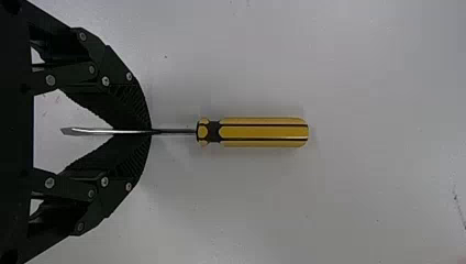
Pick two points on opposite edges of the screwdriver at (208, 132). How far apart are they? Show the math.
Real size ≈ 17.9 cm
Endpoints: (63, 132), (308, 132)
Size in pixels = 308 − 63 = 245 px
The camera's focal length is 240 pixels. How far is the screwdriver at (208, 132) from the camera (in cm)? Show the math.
Depth = focal length × real size / size in pixels = 240 × 17.9 / 245 = 17.5 cm
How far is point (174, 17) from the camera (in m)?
0.177
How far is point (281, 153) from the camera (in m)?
0.178
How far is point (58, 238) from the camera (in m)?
0.105
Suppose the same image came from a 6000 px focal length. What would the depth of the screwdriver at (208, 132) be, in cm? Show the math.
Depth = focal length × real size / size in pixels = 6000 × 17.9 / 245 = 438.4 cm
